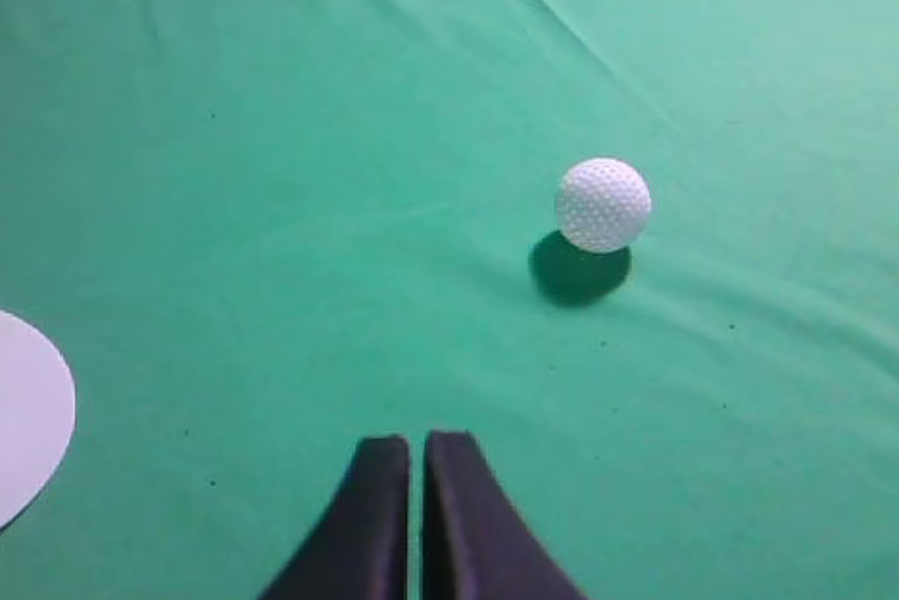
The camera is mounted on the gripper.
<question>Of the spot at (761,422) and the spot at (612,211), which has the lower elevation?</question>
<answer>the spot at (761,422)</answer>
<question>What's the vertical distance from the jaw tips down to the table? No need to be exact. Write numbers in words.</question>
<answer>seventeen centimetres</answer>
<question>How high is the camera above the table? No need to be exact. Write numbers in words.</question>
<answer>twenty-eight centimetres</answer>
